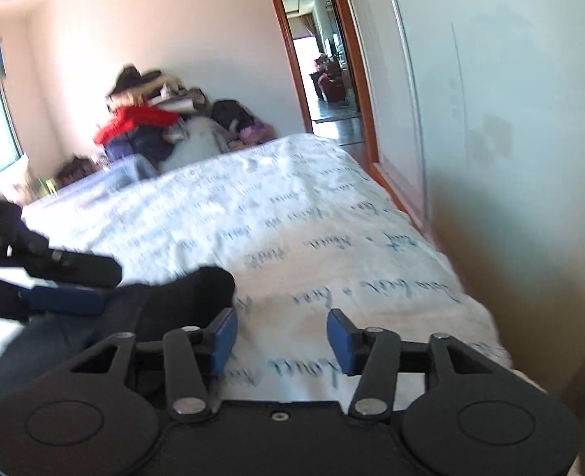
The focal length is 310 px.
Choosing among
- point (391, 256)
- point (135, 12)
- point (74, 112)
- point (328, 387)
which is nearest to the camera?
point (328, 387)

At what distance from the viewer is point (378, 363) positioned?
0.074 meters

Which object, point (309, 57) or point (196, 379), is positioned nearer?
point (196, 379)

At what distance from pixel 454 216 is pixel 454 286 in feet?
2.167

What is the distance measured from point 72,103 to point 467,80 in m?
3.287

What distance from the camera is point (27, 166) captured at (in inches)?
81.99

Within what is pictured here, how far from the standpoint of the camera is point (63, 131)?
241.6 centimetres

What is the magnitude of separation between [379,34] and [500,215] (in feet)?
3.250

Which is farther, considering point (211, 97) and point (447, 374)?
point (211, 97)

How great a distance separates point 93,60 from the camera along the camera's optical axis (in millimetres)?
2090

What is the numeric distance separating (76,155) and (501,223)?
3495 mm

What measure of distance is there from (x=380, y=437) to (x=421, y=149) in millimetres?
1076

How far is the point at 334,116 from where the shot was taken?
3.960 m

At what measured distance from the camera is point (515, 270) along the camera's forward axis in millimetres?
491

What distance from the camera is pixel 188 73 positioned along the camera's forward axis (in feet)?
7.387

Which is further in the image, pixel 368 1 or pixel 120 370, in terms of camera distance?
pixel 368 1

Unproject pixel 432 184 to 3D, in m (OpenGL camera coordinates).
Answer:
(0.463, 0.177, -0.928)

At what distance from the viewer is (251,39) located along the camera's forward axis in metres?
2.141

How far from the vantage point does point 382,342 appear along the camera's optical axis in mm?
87

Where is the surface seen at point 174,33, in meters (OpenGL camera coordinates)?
(-0.992, 1.768, -2.054)

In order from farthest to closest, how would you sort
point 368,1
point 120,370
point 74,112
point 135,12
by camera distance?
point 74,112, point 135,12, point 368,1, point 120,370

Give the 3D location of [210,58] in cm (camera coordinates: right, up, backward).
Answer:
(-67.7, 151.8, -220.3)

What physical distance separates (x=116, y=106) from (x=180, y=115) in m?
0.569
